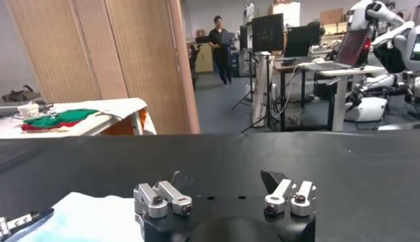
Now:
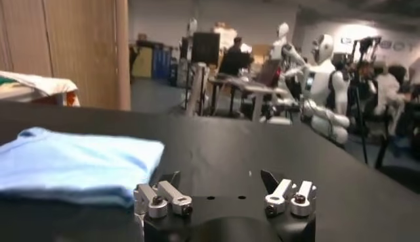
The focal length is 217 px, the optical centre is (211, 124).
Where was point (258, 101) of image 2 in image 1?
[341, 87]
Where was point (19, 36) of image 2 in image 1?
[99, 62]
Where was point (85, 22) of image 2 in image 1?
[146, 36]
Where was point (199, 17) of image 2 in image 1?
out of view
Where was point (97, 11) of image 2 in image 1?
[155, 23]
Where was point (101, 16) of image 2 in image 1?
[159, 27]
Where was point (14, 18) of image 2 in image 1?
[94, 48]
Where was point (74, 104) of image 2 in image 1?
[146, 120]
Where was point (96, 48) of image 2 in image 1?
[159, 59]
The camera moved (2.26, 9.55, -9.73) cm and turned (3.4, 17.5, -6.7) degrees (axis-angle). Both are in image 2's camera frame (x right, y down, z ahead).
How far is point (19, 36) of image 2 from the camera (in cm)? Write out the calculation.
Match in image 1: (99, 62)
Lens distortion: small
Corrected for the turn = (99, 62) rotated by (-3.4, -17.5, 6.7) degrees = (10, 43)
Shift in x = 10 - 19 = -9 px, too small to triangulate
Depth by eye ≈ 178.9 cm
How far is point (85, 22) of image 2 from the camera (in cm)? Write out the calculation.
Match in image 1: (146, 36)
Lens distortion: small
Corrected for the turn = (146, 36) rotated by (-3.4, -17.5, 6.7) degrees = (79, 27)
Shift in x = 79 - 85 = -6 px, too small to triangulate
Depth by eye ≈ 172.7 cm
